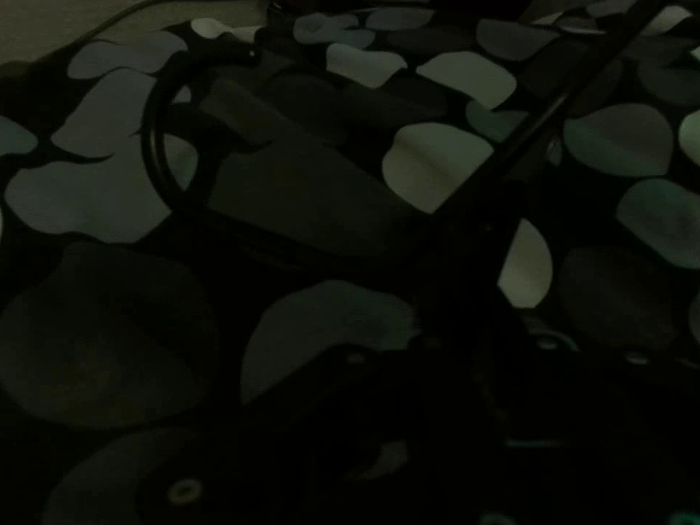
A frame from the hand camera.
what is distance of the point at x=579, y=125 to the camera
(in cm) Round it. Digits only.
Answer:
27
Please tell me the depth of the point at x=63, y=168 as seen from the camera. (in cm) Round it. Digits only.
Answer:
25
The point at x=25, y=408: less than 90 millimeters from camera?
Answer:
No.
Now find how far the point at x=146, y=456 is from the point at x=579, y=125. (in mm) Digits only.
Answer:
250
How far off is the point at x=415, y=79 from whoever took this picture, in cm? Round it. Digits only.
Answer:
29
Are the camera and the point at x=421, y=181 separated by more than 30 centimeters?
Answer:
No.
